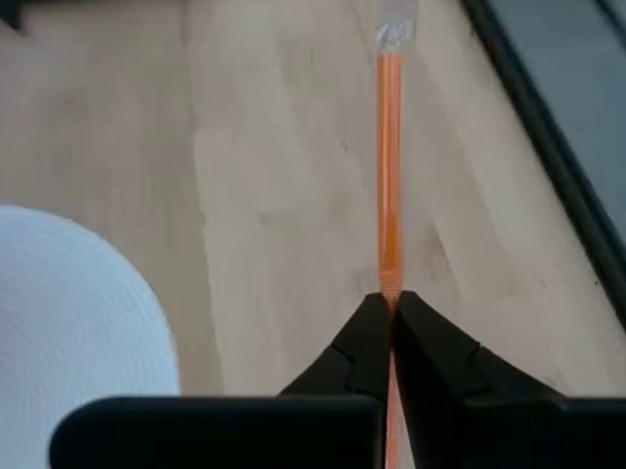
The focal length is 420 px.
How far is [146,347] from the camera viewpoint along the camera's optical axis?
1.011 feet

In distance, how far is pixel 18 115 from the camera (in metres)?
0.407

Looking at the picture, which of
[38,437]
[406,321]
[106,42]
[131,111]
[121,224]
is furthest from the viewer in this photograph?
[106,42]

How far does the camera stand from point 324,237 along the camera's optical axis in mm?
339

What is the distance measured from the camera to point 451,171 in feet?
1.173

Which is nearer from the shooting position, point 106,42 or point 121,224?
point 121,224

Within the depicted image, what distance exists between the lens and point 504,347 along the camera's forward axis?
0.295 meters

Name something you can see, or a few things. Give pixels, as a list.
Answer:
- thin orange utensil (387, 168)

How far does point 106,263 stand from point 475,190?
0.303 m

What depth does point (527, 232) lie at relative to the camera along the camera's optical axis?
0.330 meters

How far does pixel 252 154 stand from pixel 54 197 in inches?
6.66

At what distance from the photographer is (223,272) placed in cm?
33.2

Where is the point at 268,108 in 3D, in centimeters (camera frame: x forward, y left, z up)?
(39.5, 4.1, 11.7)

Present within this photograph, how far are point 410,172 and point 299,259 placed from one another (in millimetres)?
123

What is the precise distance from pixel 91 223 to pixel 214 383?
16.9 centimetres

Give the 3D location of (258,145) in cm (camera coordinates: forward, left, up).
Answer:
(37.9, 4.7, 7.9)

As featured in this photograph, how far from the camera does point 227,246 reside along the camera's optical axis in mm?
340

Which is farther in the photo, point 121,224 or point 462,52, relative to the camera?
point 462,52
